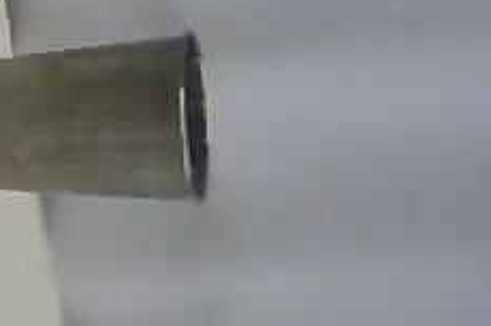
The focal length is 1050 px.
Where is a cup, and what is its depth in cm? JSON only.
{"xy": [58, 120], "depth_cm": 50.6}
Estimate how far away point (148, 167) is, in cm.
49.7
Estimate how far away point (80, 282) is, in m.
0.779
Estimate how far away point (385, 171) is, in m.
0.700
